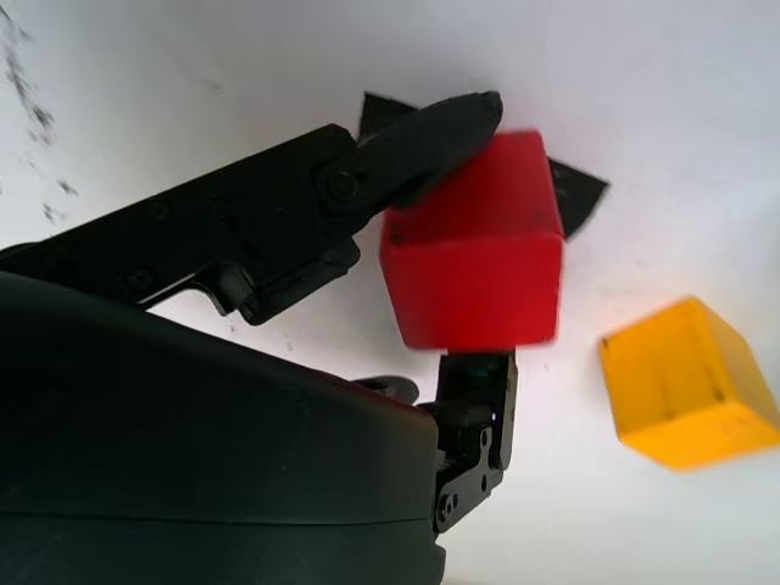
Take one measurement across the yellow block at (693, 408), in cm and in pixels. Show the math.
True size ≈ 6.6 cm
Opposite edges: (666, 307), (709, 463)
Size in pixels = √((709 - 666)² + (463 - 307)²) = 162 px
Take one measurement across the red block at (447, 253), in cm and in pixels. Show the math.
True size ≈ 4.5 cm
Opposite edges: (381, 268), (562, 229)
Size in pixels = √((562 - 381)² + (268 - 229)²) = 185 px
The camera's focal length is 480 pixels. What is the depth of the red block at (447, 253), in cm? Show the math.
Depth = focal length × true size / size in pixels = 480 × 4.5 / 185 = 11.7 cm
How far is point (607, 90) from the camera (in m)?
0.135
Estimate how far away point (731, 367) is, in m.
0.176
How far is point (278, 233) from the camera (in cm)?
8.2
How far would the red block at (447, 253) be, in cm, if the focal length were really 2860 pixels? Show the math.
Depth = focal length × true size / size in pixels = 2860 × 4.5 / 185 = 69.6 cm
